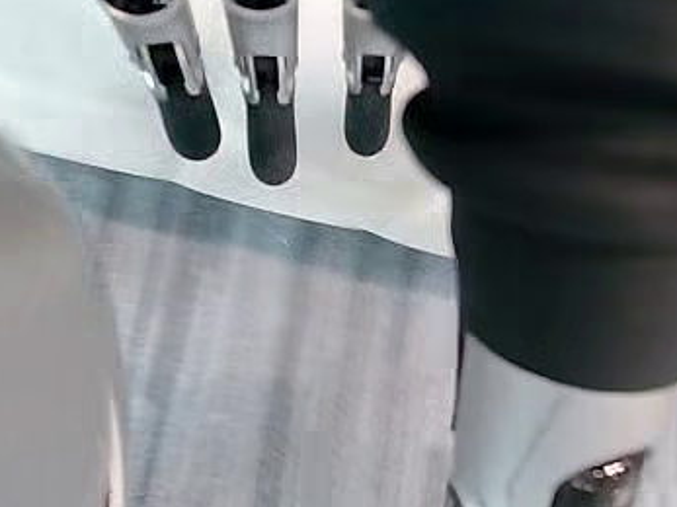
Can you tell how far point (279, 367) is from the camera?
approx. 0.61 m

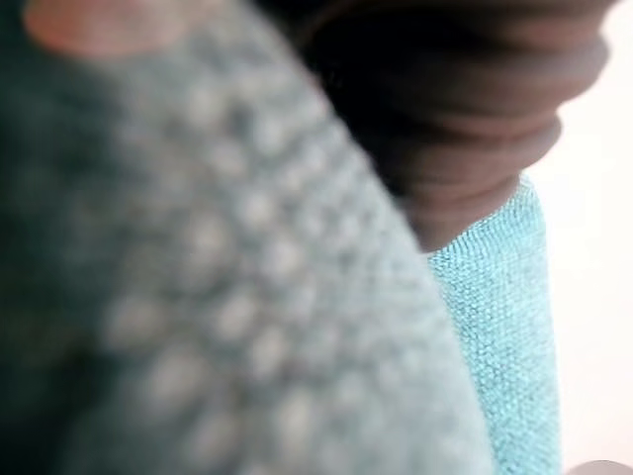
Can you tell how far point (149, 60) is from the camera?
approx. 0.08 m

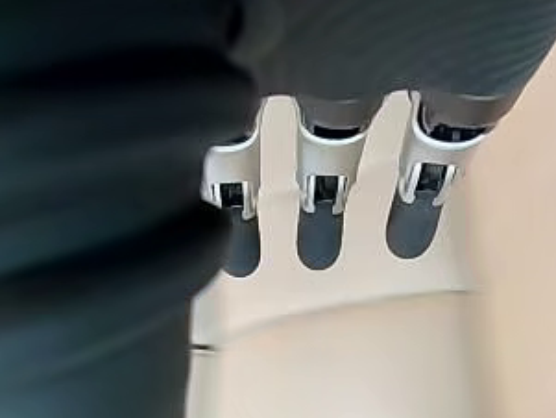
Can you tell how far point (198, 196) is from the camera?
approx. 0.06 m

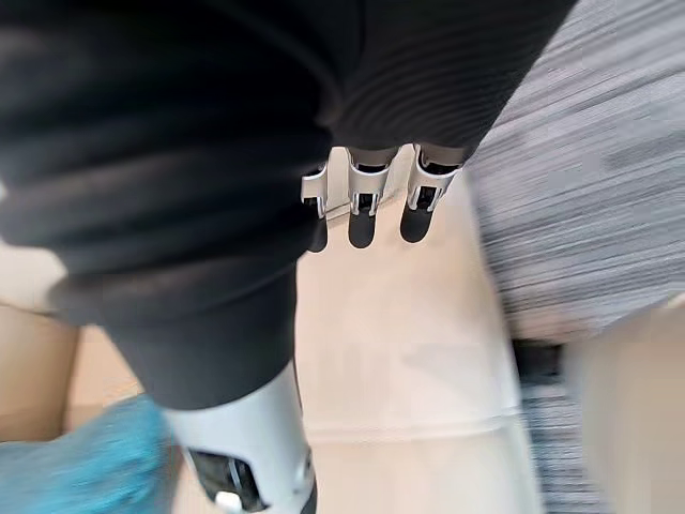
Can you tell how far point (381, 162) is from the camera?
approx. 0.14 m

